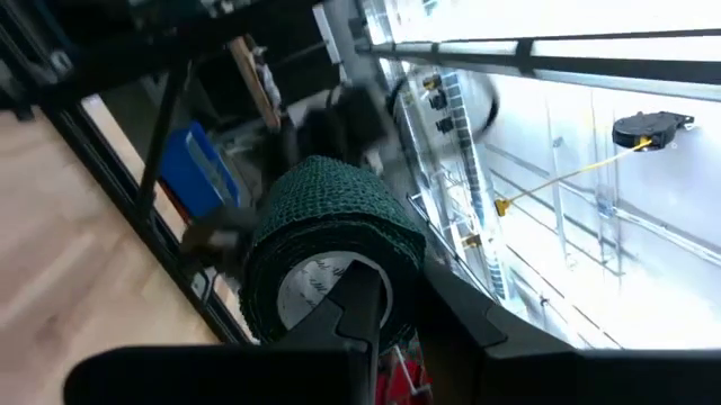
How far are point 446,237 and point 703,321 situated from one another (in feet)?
10.12

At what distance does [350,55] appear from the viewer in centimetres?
488.5

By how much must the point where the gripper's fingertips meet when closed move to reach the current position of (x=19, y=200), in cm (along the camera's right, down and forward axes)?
(-44.6, -2.4, 34.9)

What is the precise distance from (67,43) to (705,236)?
395.7 centimetres

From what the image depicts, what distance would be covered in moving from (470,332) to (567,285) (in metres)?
4.58

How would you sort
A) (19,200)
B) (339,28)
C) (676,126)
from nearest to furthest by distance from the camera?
(19,200) < (676,126) < (339,28)

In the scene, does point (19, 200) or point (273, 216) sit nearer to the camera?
point (273, 216)

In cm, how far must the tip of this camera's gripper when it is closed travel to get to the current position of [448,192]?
524.0

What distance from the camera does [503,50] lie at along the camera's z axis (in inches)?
79.75

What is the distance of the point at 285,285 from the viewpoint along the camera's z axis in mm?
98

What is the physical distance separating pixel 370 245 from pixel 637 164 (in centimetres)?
316.9

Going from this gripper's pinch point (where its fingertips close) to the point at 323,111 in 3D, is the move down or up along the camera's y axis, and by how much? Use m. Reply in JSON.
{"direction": "up", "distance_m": 0.100}

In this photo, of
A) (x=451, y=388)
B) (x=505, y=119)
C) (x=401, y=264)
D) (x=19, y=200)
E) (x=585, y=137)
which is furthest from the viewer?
(x=505, y=119)

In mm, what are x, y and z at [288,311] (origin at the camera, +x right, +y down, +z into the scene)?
(-21, 29, 101)

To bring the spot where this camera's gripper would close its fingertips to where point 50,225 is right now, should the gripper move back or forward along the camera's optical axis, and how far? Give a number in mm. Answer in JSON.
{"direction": "forward", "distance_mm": 378}

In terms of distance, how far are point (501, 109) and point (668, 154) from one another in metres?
1.79

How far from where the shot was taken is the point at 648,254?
2.83m

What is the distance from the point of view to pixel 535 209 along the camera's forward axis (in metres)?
4.03

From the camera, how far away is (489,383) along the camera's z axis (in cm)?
5.5

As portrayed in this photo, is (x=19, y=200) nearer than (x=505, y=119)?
Yes

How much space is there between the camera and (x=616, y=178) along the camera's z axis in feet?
9.22

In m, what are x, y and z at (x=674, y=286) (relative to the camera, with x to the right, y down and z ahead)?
(2.348, 0.616, 2.723)

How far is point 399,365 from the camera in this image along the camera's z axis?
125.56 inches

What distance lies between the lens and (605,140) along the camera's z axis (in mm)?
2730

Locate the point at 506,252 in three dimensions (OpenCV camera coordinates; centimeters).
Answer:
(195.6, 65.2, 496.7)

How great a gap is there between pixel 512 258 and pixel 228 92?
4078 mm

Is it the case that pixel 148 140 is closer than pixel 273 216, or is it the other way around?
pixel 273 216
